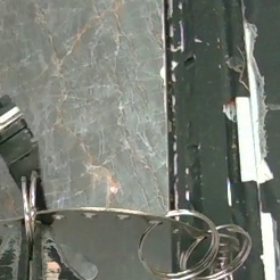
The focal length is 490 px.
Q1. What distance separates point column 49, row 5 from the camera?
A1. 0.488 metres

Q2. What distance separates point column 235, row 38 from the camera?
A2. 0.432 metres

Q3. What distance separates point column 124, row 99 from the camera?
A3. 0.429 metres

